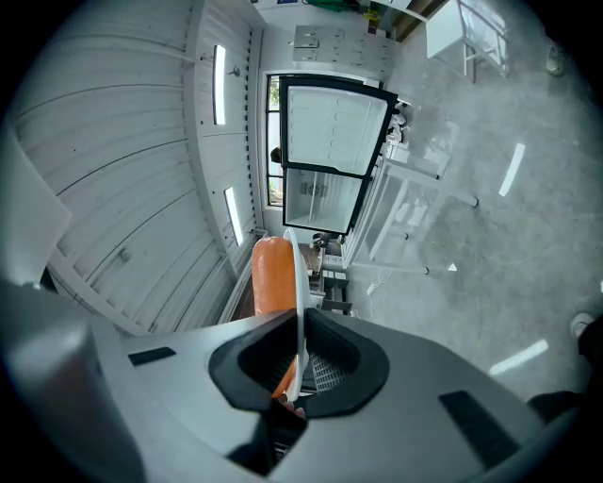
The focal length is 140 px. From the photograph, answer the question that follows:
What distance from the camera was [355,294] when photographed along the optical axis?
2608mm

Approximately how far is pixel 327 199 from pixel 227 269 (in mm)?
2876

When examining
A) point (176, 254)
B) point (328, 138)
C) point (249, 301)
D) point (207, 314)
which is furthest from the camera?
point (249, 301)

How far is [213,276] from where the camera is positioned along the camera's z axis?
2.363 metres

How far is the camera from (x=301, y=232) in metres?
4.411

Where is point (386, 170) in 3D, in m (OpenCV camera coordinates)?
(0.393, -0.332, 0.584)

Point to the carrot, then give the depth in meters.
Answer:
[273, 274], 0.125 meters

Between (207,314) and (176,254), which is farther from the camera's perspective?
(207,314)

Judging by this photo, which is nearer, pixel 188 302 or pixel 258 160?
pixel 188 302

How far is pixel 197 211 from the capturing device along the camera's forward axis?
1.905 m

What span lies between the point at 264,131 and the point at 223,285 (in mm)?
3734

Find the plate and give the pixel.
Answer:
[299,283]

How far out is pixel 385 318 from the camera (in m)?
1.471

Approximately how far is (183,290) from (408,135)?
3.830 metres

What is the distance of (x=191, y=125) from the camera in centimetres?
123.1

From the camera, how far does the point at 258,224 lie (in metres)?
4.348

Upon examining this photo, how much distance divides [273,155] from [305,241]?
321.3 cm

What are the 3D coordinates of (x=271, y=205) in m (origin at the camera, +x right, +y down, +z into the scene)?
(-0.966, -1.052, 4.159)

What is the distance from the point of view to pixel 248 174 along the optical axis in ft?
10.790
